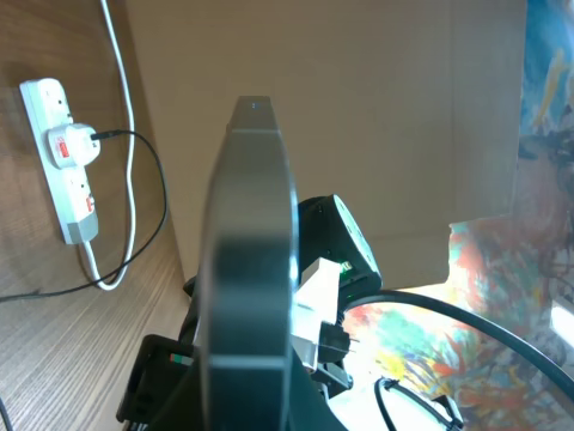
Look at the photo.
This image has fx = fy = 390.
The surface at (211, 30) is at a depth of 30.5 in.
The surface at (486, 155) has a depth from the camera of 35.0 in.
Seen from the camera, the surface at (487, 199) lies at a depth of 36.5 in.
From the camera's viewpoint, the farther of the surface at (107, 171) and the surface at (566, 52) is the surface at (566, 52).
